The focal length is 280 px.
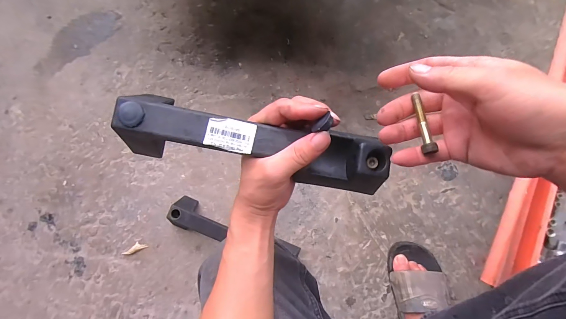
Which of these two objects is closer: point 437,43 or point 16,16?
point 437,43

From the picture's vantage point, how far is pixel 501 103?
0.19 m

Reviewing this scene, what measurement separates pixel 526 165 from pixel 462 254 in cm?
48.8

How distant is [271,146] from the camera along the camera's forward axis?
0.27 m

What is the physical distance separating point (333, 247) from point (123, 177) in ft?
1.65

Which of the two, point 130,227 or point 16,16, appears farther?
point 16,16

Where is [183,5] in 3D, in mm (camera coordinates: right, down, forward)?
(-244, -376, 694)

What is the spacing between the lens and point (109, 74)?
695mm

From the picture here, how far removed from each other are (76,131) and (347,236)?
0.68 metres

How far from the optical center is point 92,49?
2.304 ft

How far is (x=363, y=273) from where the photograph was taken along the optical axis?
60.6 cm

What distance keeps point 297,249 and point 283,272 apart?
24.9 centimetres

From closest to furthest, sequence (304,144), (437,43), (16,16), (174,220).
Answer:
(304,144) → (174,220) → (437,43) → (16,16)

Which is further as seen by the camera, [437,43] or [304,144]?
[437,43]

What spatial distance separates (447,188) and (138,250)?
698 millimetres

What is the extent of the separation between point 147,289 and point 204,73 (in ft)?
1.65

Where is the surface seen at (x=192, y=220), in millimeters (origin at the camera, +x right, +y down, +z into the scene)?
(-186, 126, 582)

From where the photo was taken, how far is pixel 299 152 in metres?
0.26

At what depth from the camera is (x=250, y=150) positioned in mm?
272

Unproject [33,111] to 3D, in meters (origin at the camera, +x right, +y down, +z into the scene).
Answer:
(-0.607, -0.117, 0.691)

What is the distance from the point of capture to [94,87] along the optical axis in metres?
0.69

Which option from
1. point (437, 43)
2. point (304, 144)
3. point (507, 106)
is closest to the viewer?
point (507, 106)

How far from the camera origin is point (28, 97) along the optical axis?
2.282 feet
